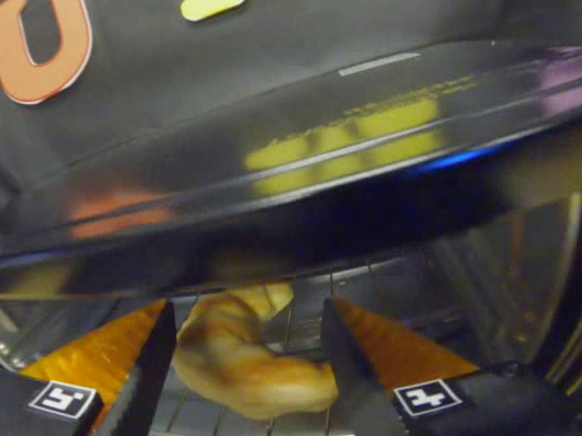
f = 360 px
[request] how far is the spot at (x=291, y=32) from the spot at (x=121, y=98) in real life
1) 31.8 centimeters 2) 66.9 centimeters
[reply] 1) 31.8 centimeters
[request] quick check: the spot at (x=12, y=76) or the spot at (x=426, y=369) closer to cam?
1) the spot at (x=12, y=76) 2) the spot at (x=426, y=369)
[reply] 2) the spot at (x=426, y=369)
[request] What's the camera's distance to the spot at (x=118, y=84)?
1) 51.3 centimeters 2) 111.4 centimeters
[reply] 1) 51.3 centimeters
